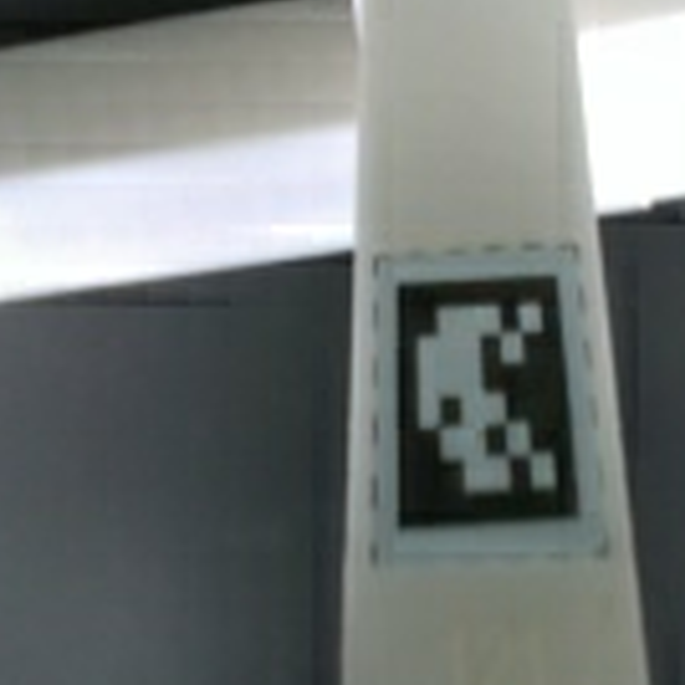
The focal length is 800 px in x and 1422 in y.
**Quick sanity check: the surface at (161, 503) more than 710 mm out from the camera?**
no

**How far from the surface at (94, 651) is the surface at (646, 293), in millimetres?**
228 mm

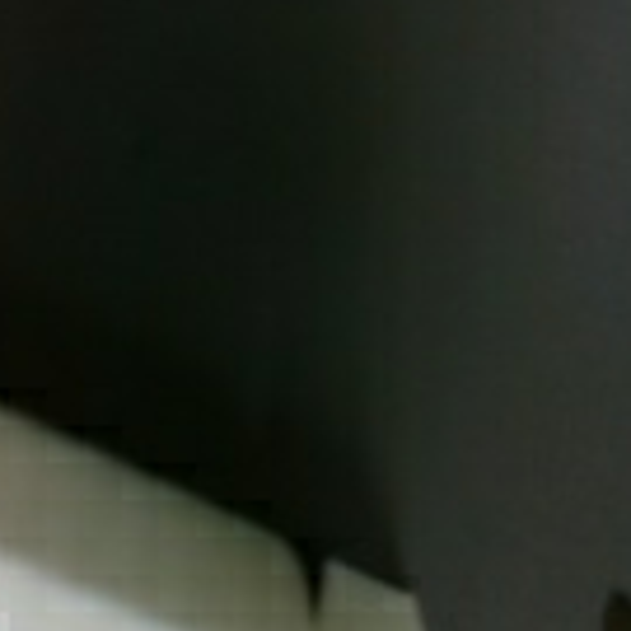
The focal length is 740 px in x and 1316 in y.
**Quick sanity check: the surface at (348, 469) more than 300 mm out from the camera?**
no

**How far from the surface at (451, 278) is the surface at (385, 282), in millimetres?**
14 mm

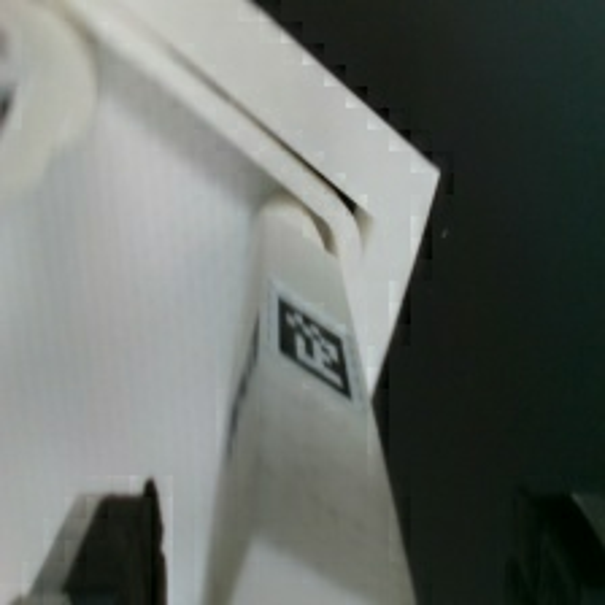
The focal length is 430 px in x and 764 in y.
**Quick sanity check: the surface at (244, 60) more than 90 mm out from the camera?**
yes

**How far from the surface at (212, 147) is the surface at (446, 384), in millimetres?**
135 mm

